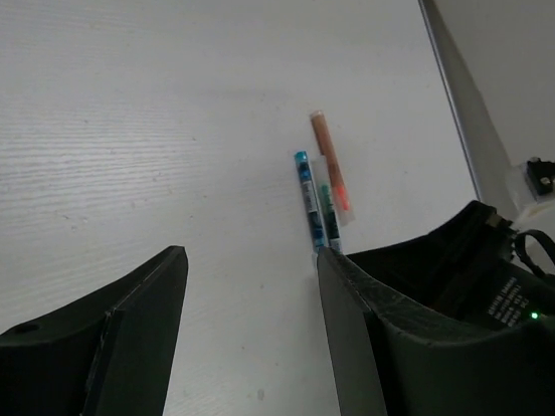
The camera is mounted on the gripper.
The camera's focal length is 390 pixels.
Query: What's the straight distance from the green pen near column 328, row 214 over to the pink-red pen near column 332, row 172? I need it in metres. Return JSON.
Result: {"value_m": 0.046}
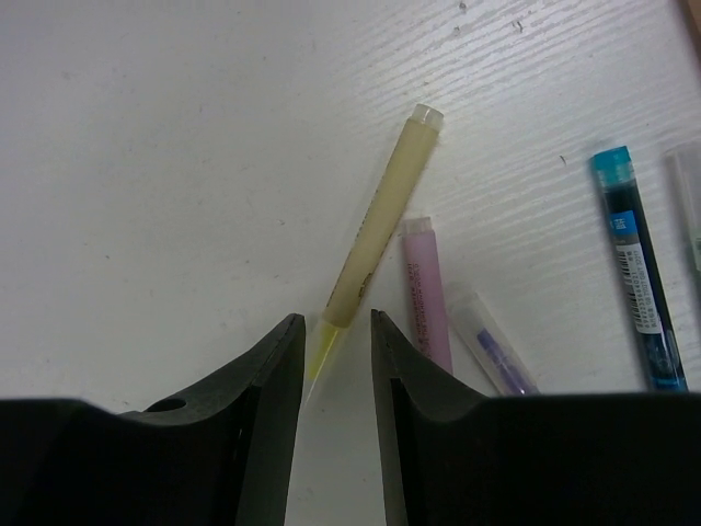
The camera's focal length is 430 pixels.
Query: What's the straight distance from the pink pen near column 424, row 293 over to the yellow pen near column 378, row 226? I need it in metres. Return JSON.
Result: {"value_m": 0.028}
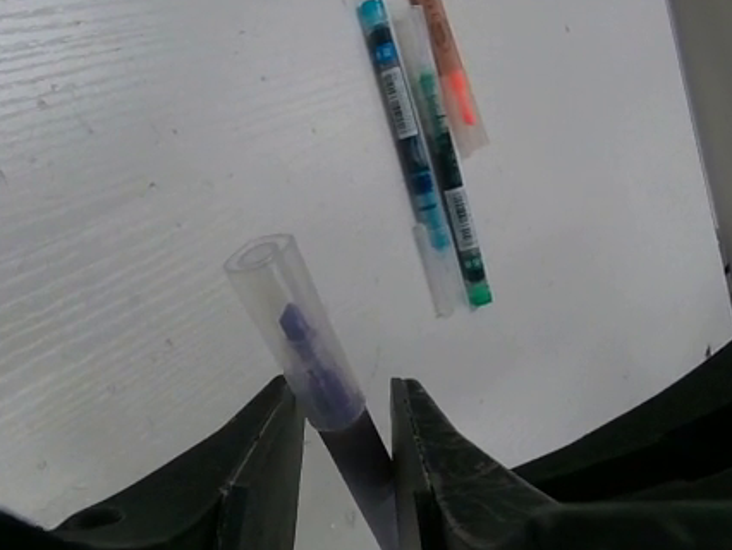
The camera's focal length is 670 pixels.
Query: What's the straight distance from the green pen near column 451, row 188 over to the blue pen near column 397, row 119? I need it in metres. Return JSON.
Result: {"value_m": 0.042}
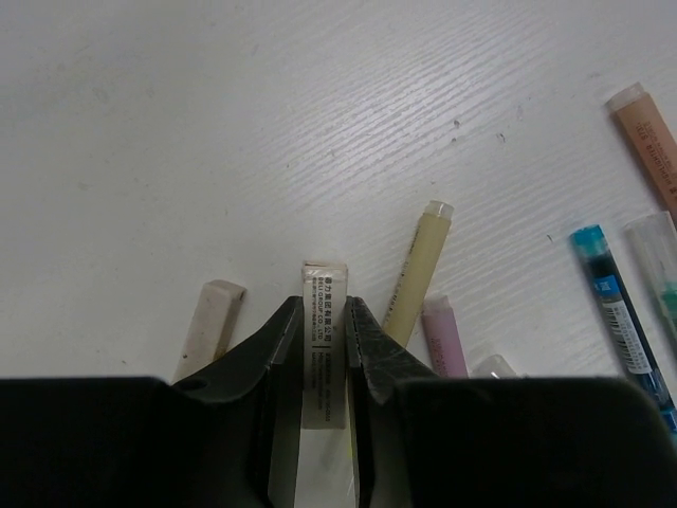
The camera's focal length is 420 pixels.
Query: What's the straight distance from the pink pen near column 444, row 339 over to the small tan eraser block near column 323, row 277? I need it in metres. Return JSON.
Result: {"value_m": 0.055}
